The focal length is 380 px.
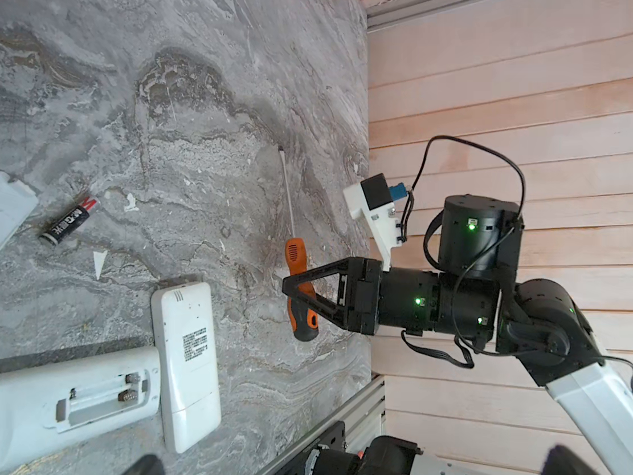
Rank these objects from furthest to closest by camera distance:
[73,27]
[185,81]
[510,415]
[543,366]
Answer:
[510,415], [185,81], [543,366], [73,27]

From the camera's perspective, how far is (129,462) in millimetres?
302

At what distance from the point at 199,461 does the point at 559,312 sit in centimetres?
34.8

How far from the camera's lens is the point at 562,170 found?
0.669 m

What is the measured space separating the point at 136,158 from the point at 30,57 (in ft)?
0.275

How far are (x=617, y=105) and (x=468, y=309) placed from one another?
1.834ft

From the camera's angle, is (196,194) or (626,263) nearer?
(196,194)

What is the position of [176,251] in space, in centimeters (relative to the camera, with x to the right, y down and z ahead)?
(-12.1, 1.2, 35.0)

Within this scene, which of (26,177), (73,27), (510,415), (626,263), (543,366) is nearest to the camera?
(26,177)

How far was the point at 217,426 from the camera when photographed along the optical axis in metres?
0.365

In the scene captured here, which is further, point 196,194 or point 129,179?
point 196,194

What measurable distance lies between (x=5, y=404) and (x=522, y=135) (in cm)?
78.6

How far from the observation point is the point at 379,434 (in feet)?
2.508

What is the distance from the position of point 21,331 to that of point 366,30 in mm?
755

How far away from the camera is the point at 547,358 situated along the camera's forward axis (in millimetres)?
302

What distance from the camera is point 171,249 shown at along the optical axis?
13.62 inches

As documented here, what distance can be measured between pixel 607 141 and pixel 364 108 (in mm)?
444

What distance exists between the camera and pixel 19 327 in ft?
0.811

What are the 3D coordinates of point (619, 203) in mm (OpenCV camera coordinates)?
(531, -54, 624)

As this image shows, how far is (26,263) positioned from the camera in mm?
253

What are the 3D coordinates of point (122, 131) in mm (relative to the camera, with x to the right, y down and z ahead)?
(-146, -75, 311)

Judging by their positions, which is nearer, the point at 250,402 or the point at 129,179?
the point at 129,179

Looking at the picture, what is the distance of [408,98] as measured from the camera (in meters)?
0.811
